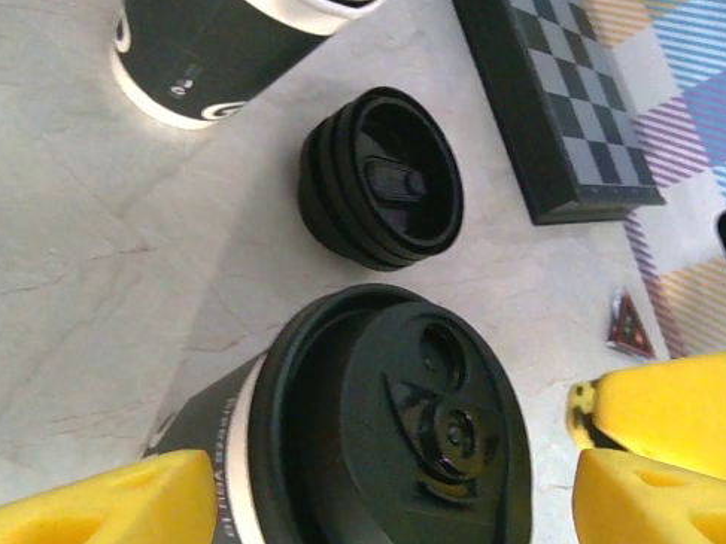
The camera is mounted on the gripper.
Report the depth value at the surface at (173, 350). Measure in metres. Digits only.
0.240
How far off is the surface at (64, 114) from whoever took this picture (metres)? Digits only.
0.243
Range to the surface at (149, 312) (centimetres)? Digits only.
23.8
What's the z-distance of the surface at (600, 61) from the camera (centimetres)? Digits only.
56.2
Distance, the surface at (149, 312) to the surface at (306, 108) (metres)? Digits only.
0.155
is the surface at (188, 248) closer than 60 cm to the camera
Yep
